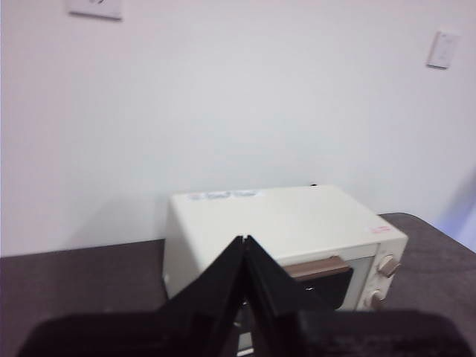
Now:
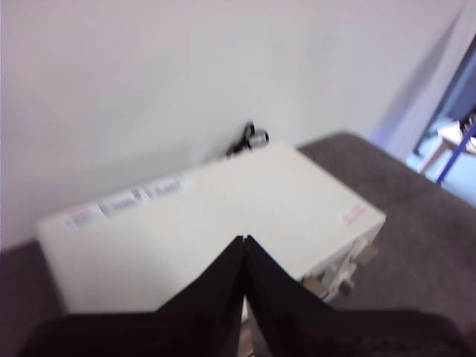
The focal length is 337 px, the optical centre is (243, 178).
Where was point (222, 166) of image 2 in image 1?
[286, 191]
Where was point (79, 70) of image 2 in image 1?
[206, 124]
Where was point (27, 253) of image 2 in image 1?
[142, 245]
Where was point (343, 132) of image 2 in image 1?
[403, 213]
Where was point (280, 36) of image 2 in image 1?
[343, 122]
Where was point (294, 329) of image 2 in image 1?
on the gripper
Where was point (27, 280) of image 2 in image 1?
[140, 259]
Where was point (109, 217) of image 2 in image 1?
[210, 200]
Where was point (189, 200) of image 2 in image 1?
[260, 202]
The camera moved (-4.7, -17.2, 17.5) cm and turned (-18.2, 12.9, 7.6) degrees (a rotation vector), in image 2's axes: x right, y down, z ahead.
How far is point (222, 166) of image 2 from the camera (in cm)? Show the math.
In image 1: (286, 191)
Lens distortion: small
With the camera's turn undone = (286, 191) rotated by (18.2, -12.9, -7.6) degrees = (204, 80)
Parallax in y = 80 - 166 = -86 px
Pixels from centre = 80 - 178 = -98 px
Depth = (focal length × move down - pixels from centre × move ahead) / parallax = (337 × (-17.2) - (-98) × 17.5) / (-86) = (-5796.4 - (-1715)) / (-86) = -4081.4 / (-86) = 47.5 cm
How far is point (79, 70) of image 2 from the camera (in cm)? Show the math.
In image 1: (206, 124)
Lens distortion: small
With the camera's turn undone = (206, 124) rotated by (18.2, -12.9, -7.6) degrees = (100, 9)
Parallax in y = 9 - 70 = -61 px
Pixels from centre = 9 - 178 = -169 px
Depth = (focal length × move down - pixels from centre × move ahead) / parallax = (337 × (-17.2) - (-169) × 17.5) / (-61) = (-5796.4 - (-2957.5)) / (-61) = -2838.9 / (-61) = 46.5 cm
